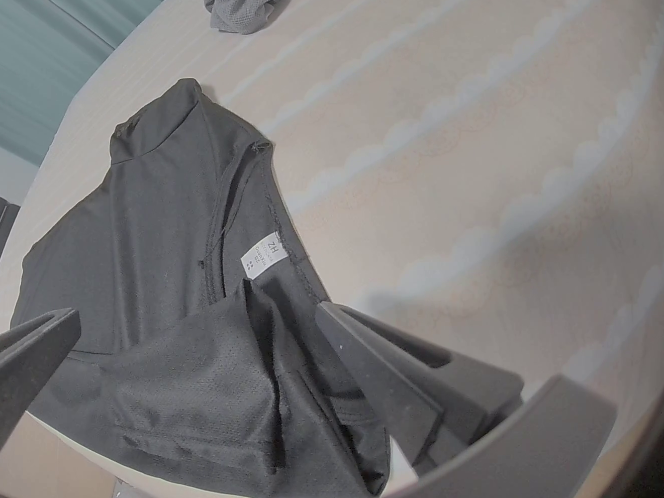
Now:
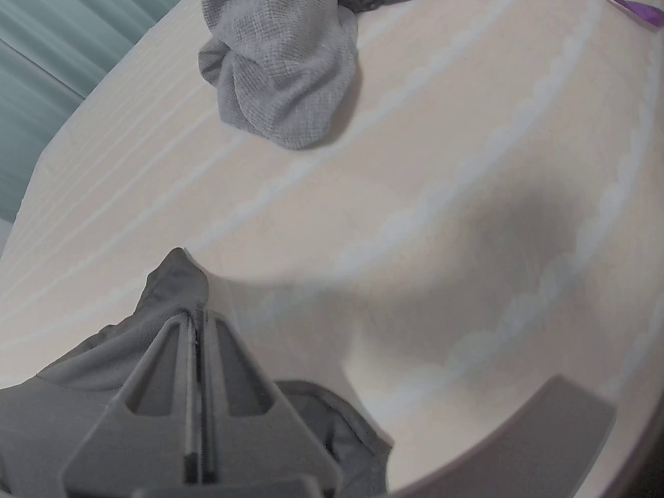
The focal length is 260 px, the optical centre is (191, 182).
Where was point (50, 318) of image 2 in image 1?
[80, 183]
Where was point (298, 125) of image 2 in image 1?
[242, 13]
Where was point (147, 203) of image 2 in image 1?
[160, 86]
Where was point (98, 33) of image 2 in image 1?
out of view
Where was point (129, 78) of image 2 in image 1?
[156, 24]
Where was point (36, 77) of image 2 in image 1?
[71, 29]
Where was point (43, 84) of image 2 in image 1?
[77, 36]
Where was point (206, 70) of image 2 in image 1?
[208, 4]
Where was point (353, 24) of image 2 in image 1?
out of view
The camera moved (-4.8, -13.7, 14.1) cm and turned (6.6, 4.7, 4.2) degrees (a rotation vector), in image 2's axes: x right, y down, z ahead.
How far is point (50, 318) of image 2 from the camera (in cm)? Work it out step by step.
Same point in image 1: (80, 183)
Lens distortion: too large to triangulate
Depth ≈ 35.4 cm
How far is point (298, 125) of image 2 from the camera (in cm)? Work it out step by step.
Same point in image 1: (242, 13)
Lens distortion: too large to triangulate
Depth ≈ 16.5 cm
